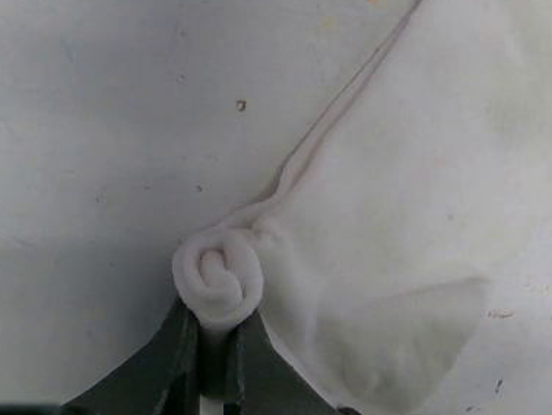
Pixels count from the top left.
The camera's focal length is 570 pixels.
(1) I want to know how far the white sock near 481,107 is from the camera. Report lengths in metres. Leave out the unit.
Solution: 0.178
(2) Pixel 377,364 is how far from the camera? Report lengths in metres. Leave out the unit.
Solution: 0.194
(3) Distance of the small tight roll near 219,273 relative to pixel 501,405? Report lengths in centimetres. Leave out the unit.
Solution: 16.6
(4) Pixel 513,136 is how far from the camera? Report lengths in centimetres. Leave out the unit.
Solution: 18.8
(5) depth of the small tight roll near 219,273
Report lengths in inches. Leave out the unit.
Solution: 5.6
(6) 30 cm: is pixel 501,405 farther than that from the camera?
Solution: no
